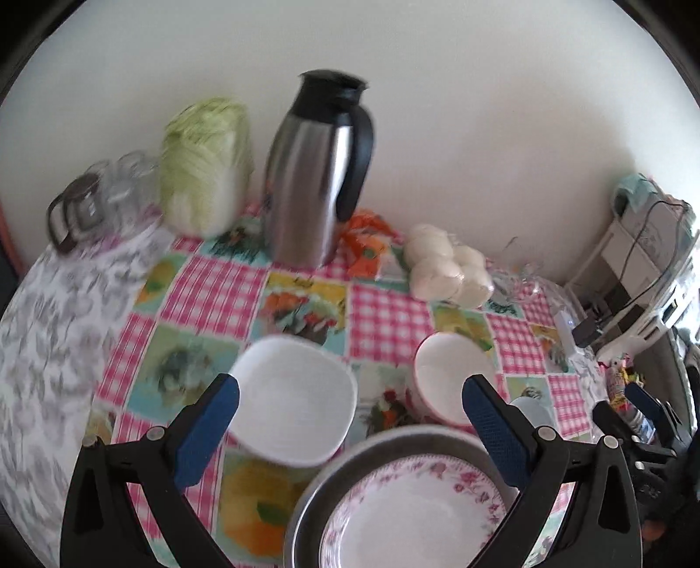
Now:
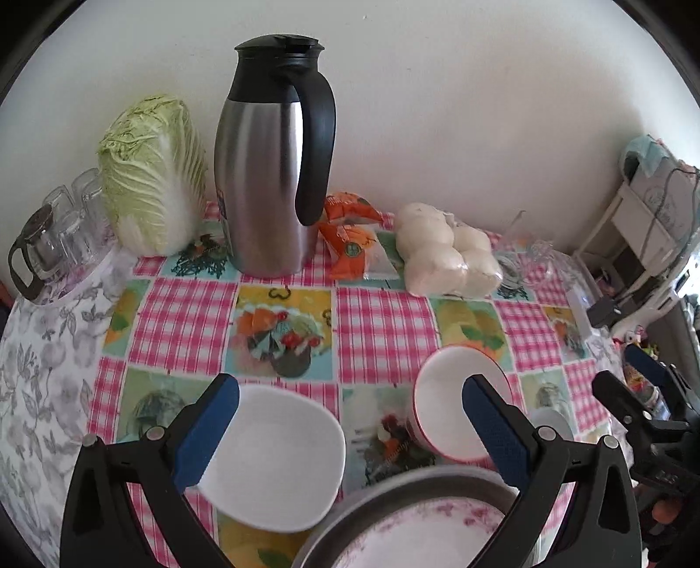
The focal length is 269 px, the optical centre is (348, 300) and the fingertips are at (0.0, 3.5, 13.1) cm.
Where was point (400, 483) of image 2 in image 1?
[399, 435]
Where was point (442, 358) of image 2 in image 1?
[437, 341]
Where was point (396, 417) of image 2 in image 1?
[395, 392]
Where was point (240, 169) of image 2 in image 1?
[289, 173]
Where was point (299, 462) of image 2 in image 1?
[312, 411]
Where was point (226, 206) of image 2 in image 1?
[272, 202]
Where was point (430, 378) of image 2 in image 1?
[427, 359]
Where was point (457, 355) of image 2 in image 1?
[451, 341]
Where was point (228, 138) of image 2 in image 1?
[284, 145]
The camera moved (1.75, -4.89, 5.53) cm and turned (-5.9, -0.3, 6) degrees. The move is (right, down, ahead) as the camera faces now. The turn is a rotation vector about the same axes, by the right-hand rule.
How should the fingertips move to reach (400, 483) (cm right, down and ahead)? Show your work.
Match in image 1: (399, 435)
Lens distortion: too large to triangulate
Depth by eye ≈ 17.0 cm
Right of the camera ≈ 4.0 cm
Down from the camera ≈ 14.2 cm
Offset = (right, down, depth) − fingertips = (4.0, 14.2, 17.0) − (0.0, 3.5, 13.1) = (4.0, 10.7, 3.9) cm
Between the fingers? no
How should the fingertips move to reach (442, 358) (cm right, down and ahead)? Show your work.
Match in image 1: (437, 341)
Lens distortion: small
With the camera's turn undone = (437, 341) rotated by (5.9, 0.3, -6) degrees = (440, 304)
Parallax in y = 304 − 358 = -54 px
Pixels from centre = 304 − 300 = 4 px
Depth = (focal length × move down − pixels from centre × move ahead) ÷ parallax = (269 × (-4.89) − 4 × 5.53) ÷ (-54) = (-1315.41 − 22.12) ÷ (-54) = -1337.53 ÷ (-54) = 24.8 cm
Right of the camera ≈ 9.1 cm
Down from the camera ≈ 5.7 cm
Offset = (right, down, depth) − fingertips = (9.1, 5.7, 24.8) − (0.0, 3.5, 13.1) = (9.1, 2.2, 11.7) cm
Between the fingers? no
